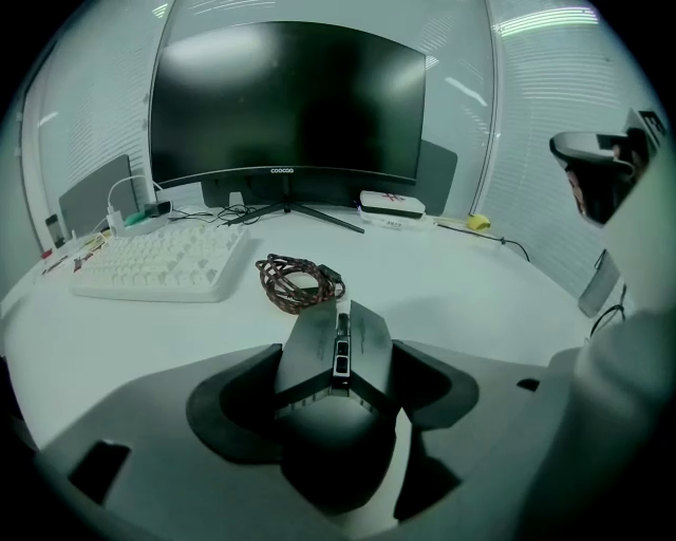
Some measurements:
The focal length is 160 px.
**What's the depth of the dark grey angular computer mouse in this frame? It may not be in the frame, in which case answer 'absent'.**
around 9.6 centimeters

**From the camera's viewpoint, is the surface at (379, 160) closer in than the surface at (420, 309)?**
no

